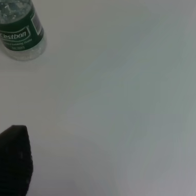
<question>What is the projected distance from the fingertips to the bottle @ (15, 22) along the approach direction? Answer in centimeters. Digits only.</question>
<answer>26.0</answer>
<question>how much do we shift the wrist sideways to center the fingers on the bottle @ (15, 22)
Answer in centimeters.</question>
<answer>13.9 to the left</answer>
